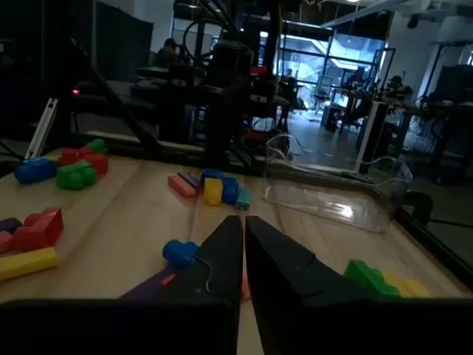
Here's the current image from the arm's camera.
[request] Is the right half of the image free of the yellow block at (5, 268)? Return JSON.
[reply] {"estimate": "yes"}
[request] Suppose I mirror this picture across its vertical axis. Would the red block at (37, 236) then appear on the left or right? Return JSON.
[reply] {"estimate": "right"}
